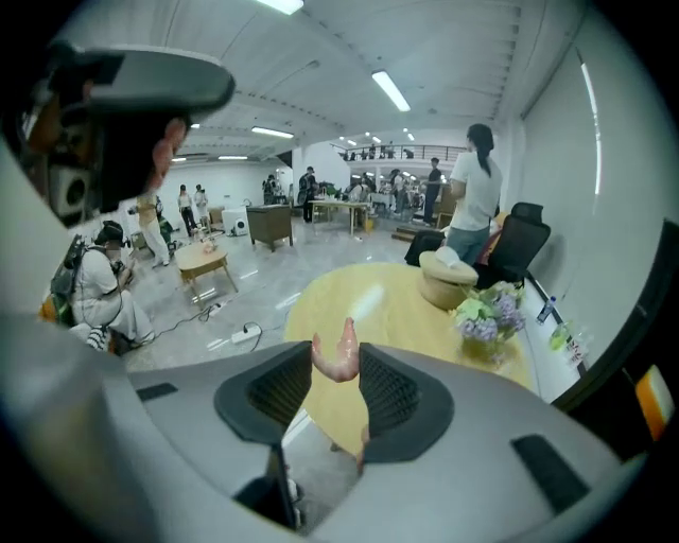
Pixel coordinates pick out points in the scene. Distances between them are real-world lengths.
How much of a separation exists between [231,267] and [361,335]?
2202mm

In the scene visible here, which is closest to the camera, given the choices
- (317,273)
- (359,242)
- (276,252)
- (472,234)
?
(472,234)

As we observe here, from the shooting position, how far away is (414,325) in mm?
329

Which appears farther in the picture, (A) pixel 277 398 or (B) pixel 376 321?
(B) pixel 376 321

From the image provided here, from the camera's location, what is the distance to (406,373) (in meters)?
0.063

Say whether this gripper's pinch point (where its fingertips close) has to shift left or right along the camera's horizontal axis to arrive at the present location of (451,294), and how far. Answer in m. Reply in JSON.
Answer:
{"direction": "right", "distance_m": 0.281}

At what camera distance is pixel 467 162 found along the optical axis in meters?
0.696

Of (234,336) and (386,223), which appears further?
(386,223)

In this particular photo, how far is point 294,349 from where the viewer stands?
0.093 metres

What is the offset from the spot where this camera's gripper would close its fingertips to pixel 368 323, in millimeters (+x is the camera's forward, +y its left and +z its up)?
(225, -74, -72)

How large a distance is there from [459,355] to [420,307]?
156 millimetres

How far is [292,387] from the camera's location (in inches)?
3.19

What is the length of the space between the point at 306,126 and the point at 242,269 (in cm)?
389.3

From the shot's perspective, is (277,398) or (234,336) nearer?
(277,398)

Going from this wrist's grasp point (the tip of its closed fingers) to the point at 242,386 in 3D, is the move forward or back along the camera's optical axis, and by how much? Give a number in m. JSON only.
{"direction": "back", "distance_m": 0.058}

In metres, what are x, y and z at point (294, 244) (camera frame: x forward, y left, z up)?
(2.825, 0.792, 0.401)

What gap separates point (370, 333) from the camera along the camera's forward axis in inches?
12.13

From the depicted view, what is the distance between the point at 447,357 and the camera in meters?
0.247

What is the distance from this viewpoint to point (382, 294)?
0.429 meters

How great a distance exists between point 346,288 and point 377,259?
204.6 cm

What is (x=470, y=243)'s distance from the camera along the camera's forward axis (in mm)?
924

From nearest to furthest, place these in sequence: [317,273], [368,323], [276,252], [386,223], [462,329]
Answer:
[462,329] → [368,323] → [317,273] → [276,252] → [386,223]

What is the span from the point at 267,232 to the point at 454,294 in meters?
2.468

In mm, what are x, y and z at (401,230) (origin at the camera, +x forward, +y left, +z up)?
(3586, -1506, 851)

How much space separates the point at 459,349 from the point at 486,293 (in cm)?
12.7

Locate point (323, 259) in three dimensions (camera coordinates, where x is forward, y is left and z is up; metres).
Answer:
(2.311, 0.218, 0.105)

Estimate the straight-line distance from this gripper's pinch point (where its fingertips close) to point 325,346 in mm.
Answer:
195
